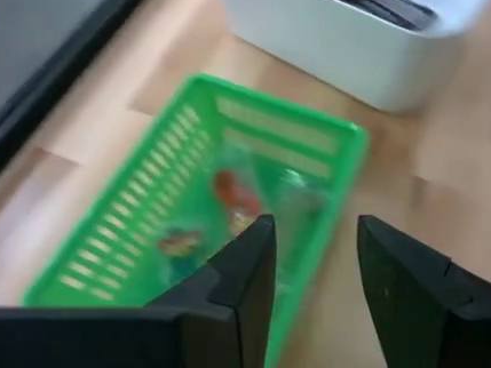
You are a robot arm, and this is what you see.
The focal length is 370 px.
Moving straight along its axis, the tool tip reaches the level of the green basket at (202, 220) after 10.7 cm.
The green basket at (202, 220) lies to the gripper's left.
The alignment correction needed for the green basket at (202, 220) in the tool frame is 6.1 cm left and 5.4 cm down.
